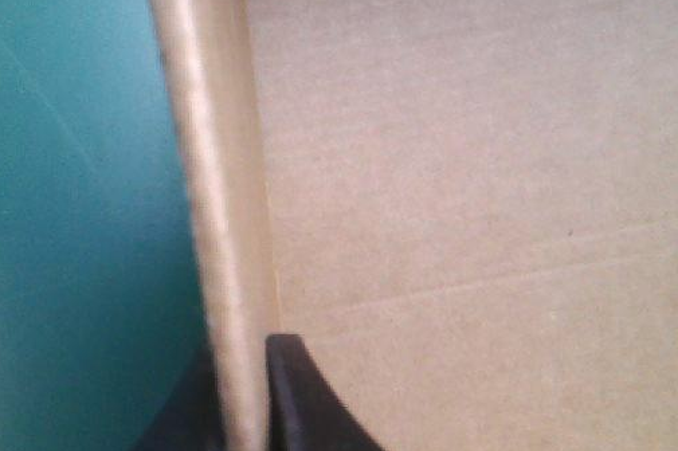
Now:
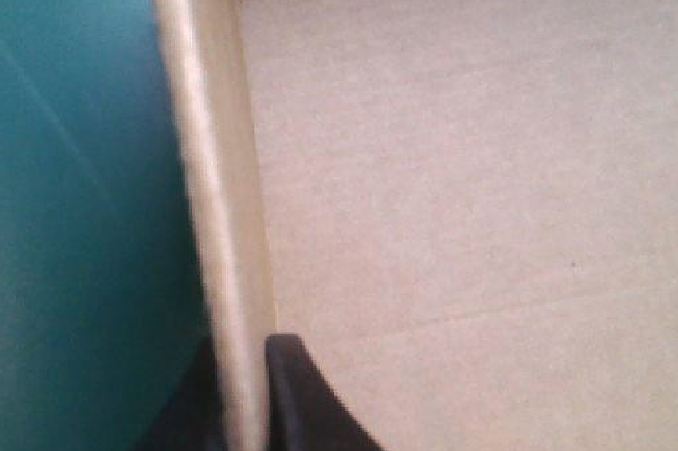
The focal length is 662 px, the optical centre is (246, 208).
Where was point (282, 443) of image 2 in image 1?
on the gripper
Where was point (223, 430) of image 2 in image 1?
on the gripper
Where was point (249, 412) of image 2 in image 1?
moved
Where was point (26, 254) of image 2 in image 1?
[62, 242]
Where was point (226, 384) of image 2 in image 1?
moved
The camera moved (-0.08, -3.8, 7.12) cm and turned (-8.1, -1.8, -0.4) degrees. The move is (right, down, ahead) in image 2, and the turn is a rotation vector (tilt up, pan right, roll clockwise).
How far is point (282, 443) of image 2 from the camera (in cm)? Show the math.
Match in image 1: it moves with the camera, so can't triangulate
Depth: about 8.5 cm
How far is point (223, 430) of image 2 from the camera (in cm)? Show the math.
Match in image 1: it moves with the camera, so can't triangulate
Depth: about 8.5 cm
